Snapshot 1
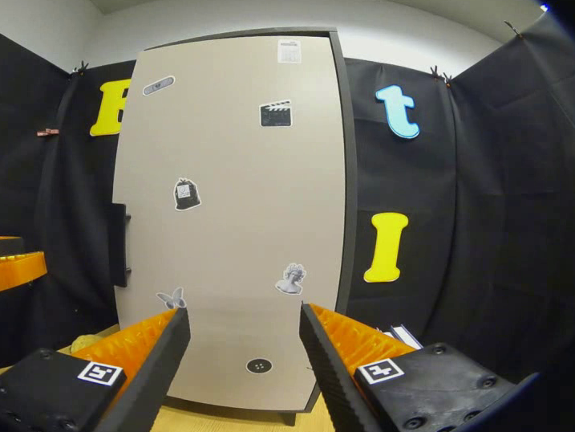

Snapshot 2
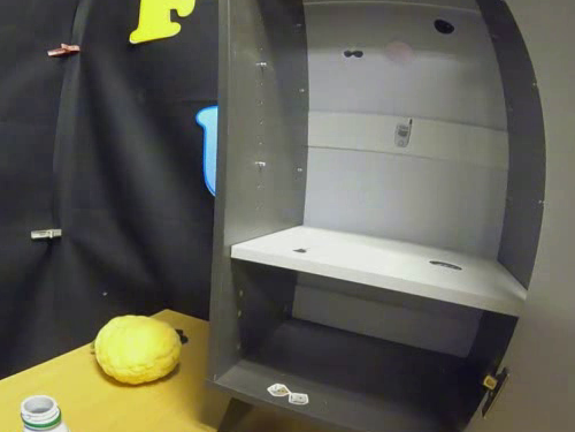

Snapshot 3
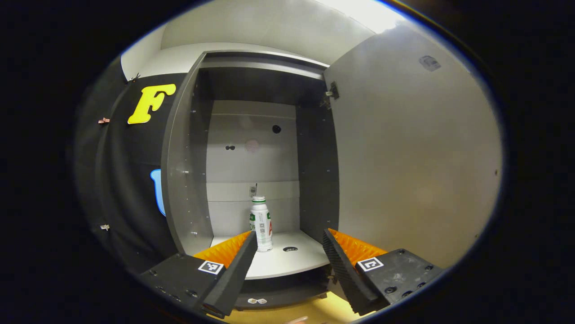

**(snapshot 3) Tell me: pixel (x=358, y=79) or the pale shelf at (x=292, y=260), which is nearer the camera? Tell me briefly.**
Closer: pixel (x=358, y=79)

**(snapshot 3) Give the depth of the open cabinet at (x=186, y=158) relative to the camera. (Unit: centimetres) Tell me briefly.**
27.7 centimeters or so.

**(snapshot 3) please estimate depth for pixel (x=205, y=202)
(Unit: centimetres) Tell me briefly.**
42.2 centimeters or so.

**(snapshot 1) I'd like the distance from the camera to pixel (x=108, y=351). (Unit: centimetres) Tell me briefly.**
Roughly 7.7 centimeters from the viewpoint.

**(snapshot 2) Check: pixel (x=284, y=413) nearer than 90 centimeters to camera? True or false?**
True

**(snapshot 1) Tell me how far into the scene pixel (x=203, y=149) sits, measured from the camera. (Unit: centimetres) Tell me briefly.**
It's roughly 30.7 centimeters from the lens.

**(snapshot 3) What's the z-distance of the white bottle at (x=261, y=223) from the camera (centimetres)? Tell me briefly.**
It's 38.2 centimeters away.

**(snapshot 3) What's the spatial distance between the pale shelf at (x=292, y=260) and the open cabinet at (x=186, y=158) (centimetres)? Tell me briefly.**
They're about 40.5 centimeters apart.

